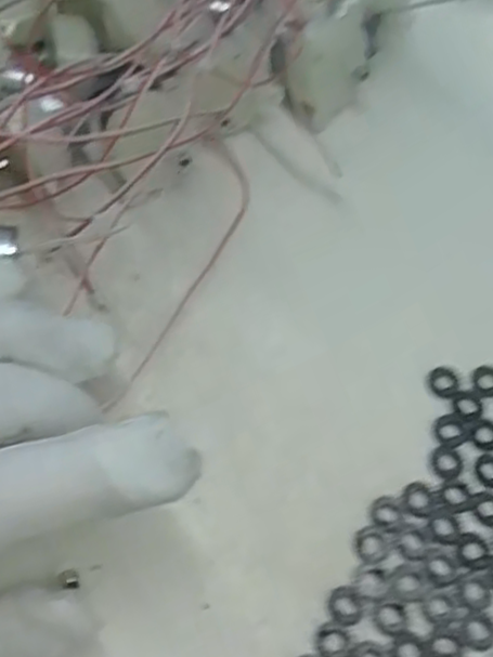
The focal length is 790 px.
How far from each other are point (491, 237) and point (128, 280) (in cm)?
12.6

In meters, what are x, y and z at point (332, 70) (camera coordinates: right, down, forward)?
(0.031, -0.093, 0.284)

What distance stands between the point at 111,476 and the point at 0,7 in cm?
17.4

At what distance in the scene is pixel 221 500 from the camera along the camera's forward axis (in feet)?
0.769

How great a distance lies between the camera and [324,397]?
0.252m

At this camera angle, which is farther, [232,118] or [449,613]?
[232,118]

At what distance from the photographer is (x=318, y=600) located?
0.221 metres

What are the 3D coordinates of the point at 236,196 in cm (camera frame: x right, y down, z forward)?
(-0.4, -4.8, 28.4)

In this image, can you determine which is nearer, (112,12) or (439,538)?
(439,538)

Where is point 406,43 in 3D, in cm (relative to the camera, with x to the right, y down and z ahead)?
(5.8, -10.3, 28.4)

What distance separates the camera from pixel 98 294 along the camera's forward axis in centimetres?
26.3

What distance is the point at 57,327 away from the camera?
0.737 feet

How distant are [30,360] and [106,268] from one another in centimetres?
5.6

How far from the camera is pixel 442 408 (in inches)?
9.71

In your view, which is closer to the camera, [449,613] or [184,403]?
[449,613]

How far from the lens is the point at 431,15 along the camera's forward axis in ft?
0.919

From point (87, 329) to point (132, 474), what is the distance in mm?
58

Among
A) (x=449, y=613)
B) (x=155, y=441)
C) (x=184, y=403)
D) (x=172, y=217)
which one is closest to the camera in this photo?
(x=155, y=441)

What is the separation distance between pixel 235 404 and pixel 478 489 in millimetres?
77

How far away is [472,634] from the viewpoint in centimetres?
21.7

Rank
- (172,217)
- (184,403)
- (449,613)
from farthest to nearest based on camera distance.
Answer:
(172,217)
(184,403)
(449,613)

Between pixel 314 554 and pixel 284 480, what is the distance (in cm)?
2.4

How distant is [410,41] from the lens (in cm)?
28.3
